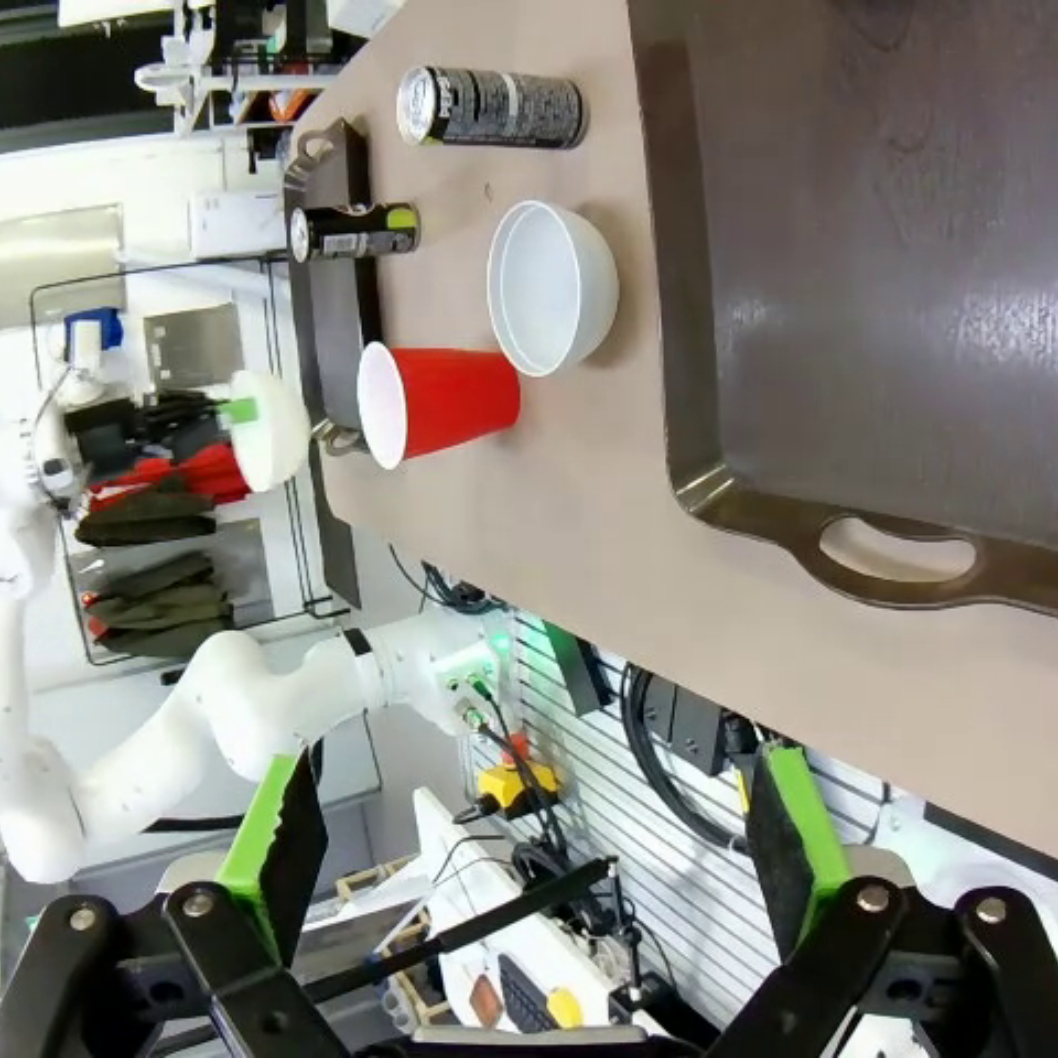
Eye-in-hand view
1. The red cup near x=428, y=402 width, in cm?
A gripper closing on the red cup near x=428, y=402 needs an opening of about 7.7 cm.
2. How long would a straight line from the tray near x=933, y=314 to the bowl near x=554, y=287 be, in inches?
Measured in 3D, the distance from the tray near x=933, y=314 to the bowl near x=554, y=287 is 11.6 in.
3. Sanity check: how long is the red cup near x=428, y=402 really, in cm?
The length of the red cup near x=428, y=402 is about 13.0 cm.
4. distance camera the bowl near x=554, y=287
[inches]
The estimated depth of the bowl near x=554, y=287 from the camera is 21.2 in.
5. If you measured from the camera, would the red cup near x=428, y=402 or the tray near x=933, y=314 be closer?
Of the two, the red cup near x=428, y=402 and the tray near x=933, y=314, the one nearest the camera is the tray.
